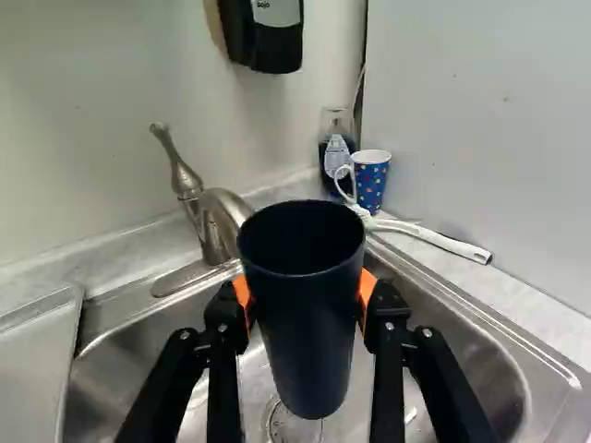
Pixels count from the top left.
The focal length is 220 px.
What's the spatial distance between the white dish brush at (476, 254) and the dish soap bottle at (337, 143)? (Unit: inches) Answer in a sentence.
The distance of the white dish brush at (476, 254) from the dish soap bottle at (337, 143) is about 14.1 inches.
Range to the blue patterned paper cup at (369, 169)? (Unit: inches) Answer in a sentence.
The range from the camera to the blue patterned paper cup at (369, 169) is 18.4 inches.
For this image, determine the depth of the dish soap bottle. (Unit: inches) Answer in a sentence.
The dish soap bottle has a depth from the camera of 20.1 inches.
